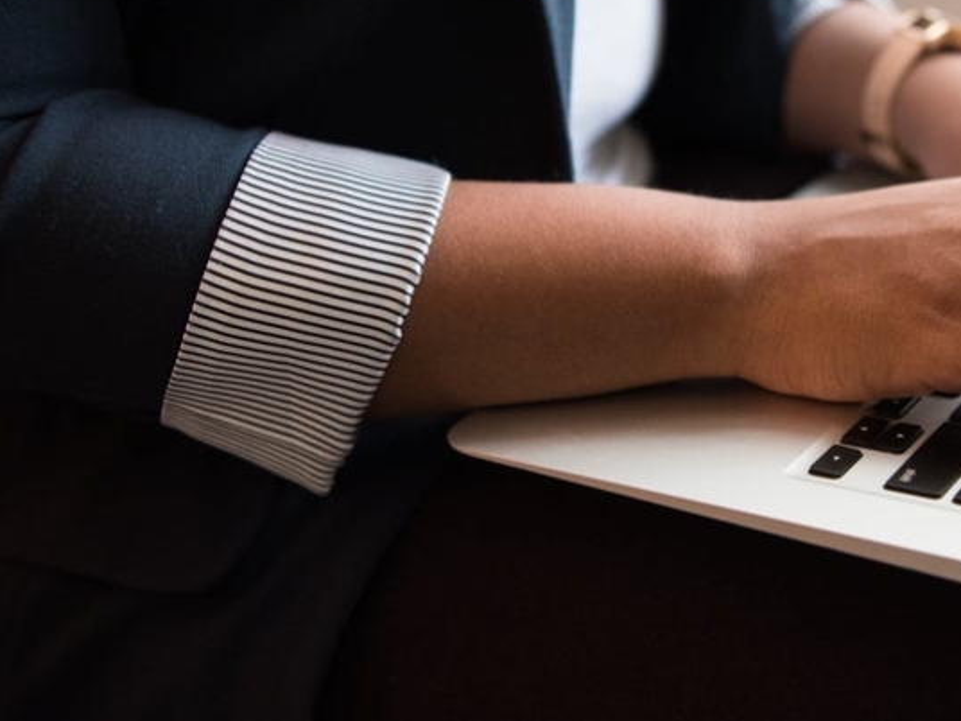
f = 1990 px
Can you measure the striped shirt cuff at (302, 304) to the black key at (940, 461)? The segment joining the striped shirt cuff at (302, 304) and the black key at (940, 461) has a length of 21.9 cm.
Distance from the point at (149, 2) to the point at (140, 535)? The straight-line distance between the point at (140, 535) and the point at (149, 2) is 19.5 cm.
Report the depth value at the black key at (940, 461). The distance from the camera to the black key at (940, 461) is 63.8 cm.
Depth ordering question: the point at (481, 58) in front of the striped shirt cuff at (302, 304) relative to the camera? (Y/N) N
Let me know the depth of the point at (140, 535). Looking through the camera, the point at (140, 535) is about 72.5 cm away.
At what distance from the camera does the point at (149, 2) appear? Seen from the camera, the point at (149, 2) lies at a depth of 73.2 cm.
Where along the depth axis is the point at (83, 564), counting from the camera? From the viewpoint of this photo, the point at (83, 564) is 72.7 cm away.
